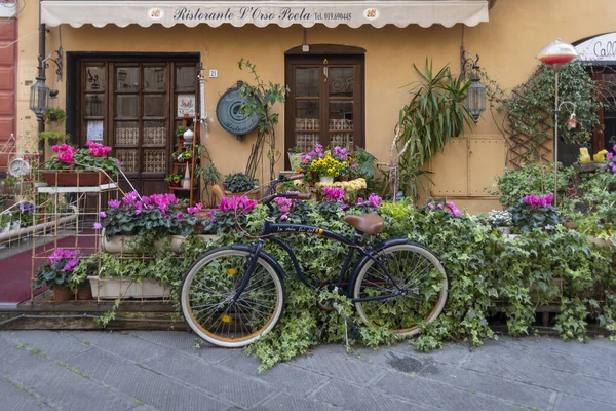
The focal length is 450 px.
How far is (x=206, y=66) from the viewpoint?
6.91 m

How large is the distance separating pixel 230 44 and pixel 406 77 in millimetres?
2754

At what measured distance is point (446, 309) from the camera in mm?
3488

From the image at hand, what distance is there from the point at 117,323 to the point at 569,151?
6884mm

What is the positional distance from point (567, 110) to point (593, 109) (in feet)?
2.47

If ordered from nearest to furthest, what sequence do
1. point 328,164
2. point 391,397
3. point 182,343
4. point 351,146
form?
1. point 391,397
2. point 182,343
3. point 328,164
4. point 351,146

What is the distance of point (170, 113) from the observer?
710cm

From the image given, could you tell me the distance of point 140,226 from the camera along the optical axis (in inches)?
144

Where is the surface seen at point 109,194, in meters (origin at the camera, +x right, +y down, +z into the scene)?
(-3.10, -0.17, 7.00)

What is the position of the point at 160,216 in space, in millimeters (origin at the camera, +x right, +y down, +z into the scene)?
(-1202, 88, 3664)

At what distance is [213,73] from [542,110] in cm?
504

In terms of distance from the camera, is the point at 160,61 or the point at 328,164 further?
the point at 160,61

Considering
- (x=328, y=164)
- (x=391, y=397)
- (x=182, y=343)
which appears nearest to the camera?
(x=391, y=397)

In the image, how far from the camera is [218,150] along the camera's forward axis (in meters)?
6.97

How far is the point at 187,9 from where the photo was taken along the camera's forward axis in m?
6.16

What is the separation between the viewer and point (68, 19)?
6.16 m

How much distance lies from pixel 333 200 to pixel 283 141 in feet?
9.45

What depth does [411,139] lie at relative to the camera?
21.3 ft

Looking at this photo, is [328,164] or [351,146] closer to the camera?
[328,164]

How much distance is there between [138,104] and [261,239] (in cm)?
491

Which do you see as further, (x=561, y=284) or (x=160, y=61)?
(x=160, y=61)

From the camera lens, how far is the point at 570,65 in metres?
6.52

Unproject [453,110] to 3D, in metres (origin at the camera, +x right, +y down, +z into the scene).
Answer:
(2.14, -1.40, 6.62)
